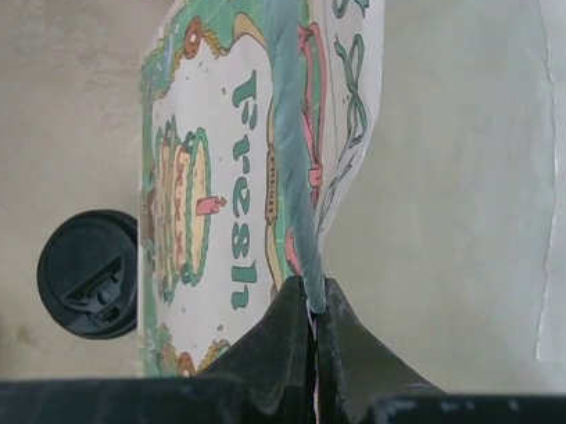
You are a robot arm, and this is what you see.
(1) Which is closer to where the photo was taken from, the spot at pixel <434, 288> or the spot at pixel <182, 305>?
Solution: The spot at pixel <182, 305>.
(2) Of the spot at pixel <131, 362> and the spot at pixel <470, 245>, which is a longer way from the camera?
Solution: The spot at pixel <131, 362>.
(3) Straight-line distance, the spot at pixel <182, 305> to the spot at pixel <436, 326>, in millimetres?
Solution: 215 millimetres.
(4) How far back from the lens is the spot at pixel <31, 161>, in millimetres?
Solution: 530 millimetres.
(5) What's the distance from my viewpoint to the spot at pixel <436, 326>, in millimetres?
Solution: 388 millimetres.
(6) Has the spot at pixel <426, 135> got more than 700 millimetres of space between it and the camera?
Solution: No.
